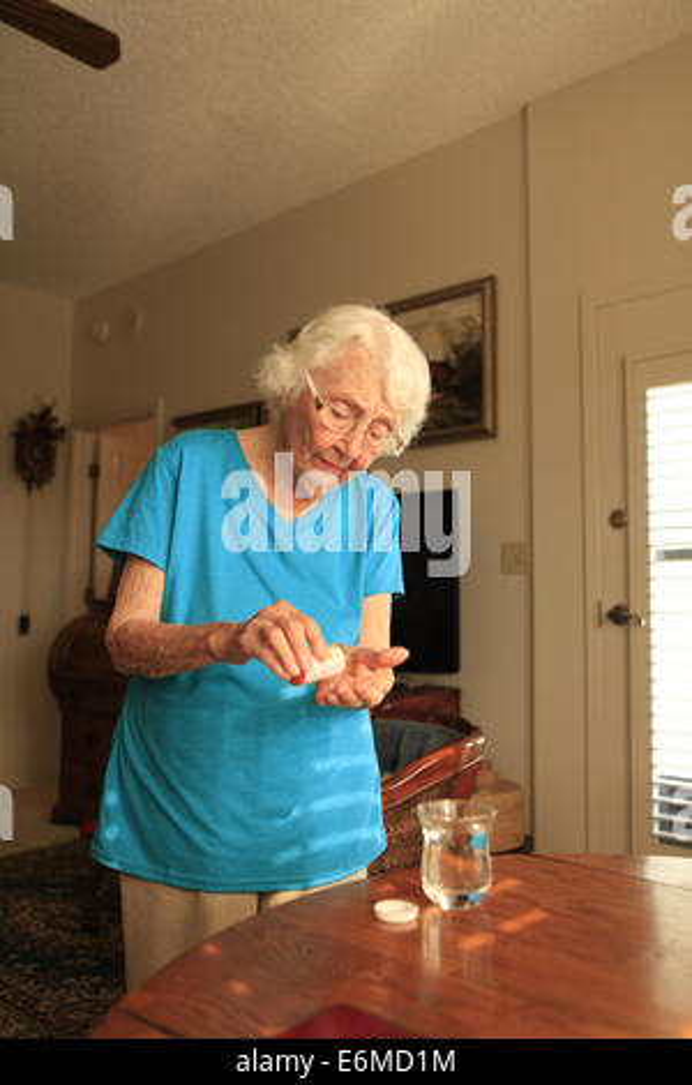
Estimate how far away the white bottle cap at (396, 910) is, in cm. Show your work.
Edge pixels: (372, 910), (418, 913)
Actual size ≈ 4.8 cm
Size in the image = sqrt((418 - 372)^2 + (913 - 910)^2) = 46 px
Focal length ≈ 880 px
Depth = focal length * actual size / size in the image = 880 * 4.8 / 46 = 91.8 cm
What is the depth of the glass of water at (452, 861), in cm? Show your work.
Edge pixels: (454, 799), (454, 910)
Actual size ≈ 11.9 cm
Size in the image = 910 - 799 = 111 px
Depth = focal length * actual size / size in the image = 880 * 11.9 / 111 = 94.3 cm
